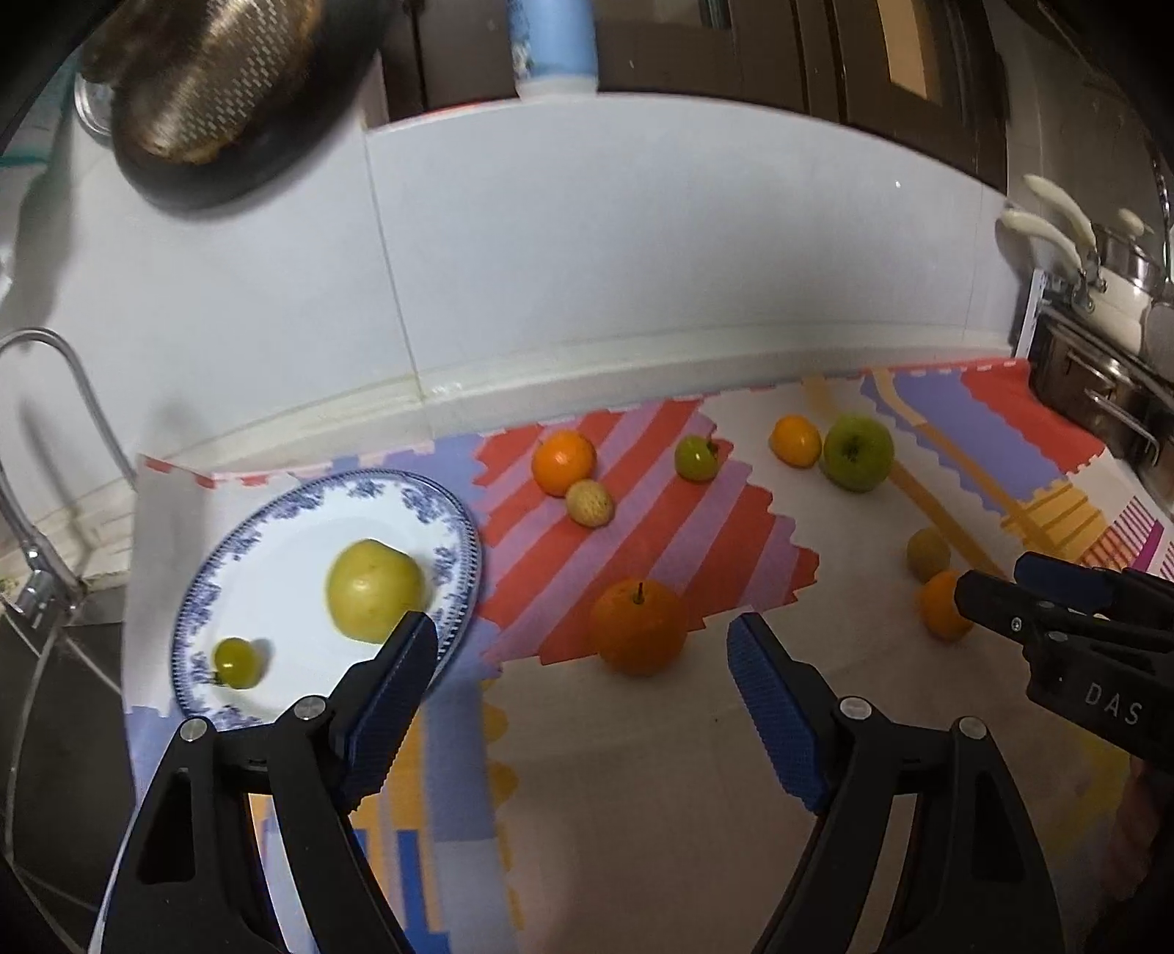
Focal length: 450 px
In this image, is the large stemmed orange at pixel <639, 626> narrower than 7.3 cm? Yes
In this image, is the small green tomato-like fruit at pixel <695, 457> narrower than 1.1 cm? No
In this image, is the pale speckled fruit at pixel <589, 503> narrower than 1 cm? No
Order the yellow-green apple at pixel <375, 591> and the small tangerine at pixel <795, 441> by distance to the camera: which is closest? The yellow-green apple
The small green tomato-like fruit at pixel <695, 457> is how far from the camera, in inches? 10.5 in
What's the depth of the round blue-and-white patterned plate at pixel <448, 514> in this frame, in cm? 25.0 cm
